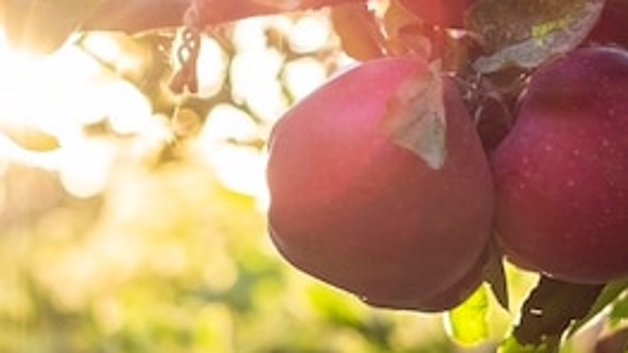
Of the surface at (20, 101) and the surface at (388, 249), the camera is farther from the surface at (20, 101).
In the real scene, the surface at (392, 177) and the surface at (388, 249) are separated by 2 cm, point to point.
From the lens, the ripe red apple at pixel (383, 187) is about 83 cm away.
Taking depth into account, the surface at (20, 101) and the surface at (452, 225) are 22 cm apart.
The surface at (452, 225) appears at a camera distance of 84 cm.
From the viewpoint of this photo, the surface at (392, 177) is 83 cm away.
